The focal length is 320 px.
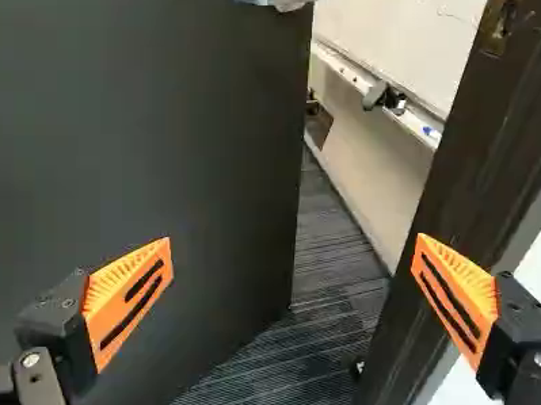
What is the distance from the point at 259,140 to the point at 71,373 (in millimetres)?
599

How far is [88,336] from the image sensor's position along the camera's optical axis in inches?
4.97

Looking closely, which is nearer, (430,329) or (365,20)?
(430,329)

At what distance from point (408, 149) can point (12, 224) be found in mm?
1118

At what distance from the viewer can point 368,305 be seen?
1.184 metres

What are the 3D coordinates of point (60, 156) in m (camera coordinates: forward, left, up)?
(0.486, 0.310, 0.070)

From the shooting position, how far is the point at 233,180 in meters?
0.705

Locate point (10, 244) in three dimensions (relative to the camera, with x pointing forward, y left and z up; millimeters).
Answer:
(509, 391, -61)

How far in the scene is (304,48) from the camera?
623mm

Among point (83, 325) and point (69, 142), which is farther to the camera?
point (69, 142)

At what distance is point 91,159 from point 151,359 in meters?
0.537

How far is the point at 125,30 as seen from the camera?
0.436 metres

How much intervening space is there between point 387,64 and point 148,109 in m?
0.799

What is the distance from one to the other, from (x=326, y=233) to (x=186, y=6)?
115.6 cm

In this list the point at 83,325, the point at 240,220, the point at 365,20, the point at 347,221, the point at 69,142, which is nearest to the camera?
the point at 83,325

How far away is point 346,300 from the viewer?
3.948 ft

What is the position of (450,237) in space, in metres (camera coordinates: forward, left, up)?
(0.427, -0.242, -0.046)

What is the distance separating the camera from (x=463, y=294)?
0.132m

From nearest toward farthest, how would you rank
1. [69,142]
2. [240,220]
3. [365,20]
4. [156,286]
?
[156,286] → [69,142] → [240,220] → [365,20]

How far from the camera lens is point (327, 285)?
1254 mm

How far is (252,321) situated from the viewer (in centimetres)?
104.7

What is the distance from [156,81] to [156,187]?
0.629ft
